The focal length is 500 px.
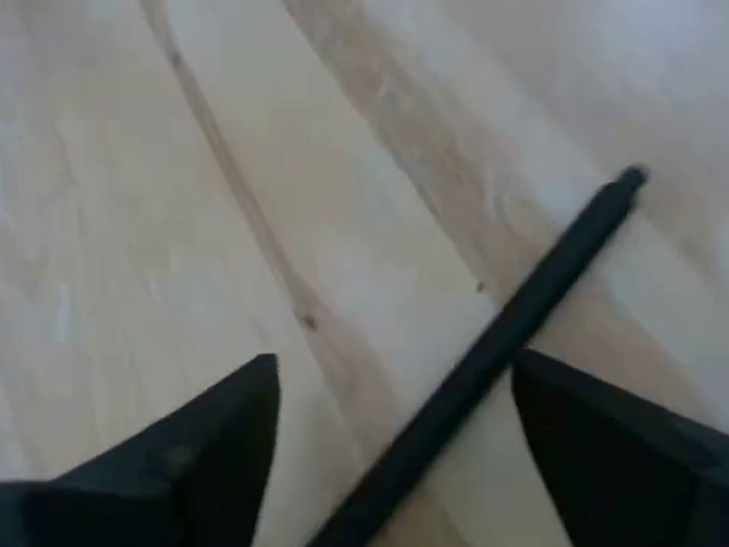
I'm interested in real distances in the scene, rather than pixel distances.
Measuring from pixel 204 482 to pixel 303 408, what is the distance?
0.06 meters

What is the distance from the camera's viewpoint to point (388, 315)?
13.4cm

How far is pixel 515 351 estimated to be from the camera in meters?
0.12

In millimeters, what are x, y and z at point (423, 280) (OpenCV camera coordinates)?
(16, 2, 137)

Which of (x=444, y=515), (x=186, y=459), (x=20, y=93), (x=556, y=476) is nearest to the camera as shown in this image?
(x=186, y=459)

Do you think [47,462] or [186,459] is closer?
[186,459]

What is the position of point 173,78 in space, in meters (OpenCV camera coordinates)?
(-0.069, -0.071, 0.179)

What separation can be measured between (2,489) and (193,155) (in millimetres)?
144

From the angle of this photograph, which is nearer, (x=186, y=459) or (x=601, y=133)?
(x=186, y=459)

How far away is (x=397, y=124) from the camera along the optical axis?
6.21 inches

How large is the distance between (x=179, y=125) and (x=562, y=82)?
125mm

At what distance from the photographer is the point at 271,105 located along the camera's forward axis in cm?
16.8

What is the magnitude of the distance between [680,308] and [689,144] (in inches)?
1.94

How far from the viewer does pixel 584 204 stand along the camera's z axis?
0.14 metres

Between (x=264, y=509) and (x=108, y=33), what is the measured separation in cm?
18.5

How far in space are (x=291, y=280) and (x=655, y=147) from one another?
109 millimetres

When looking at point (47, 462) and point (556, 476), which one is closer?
point (556, 476)

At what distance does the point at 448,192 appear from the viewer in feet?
0.48

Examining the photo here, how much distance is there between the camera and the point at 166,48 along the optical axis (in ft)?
0.61

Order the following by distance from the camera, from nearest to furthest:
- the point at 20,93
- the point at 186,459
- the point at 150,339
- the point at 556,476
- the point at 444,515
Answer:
1. the point at 186,459
2. the point at 556,476
3. the point at 444,515
4. the point at 150,339
5. the point at 20,93

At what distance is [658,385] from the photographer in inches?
4.70

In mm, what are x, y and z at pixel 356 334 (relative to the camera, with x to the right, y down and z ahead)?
(-2, 16, 133)

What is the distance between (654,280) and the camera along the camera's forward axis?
0.423 feet
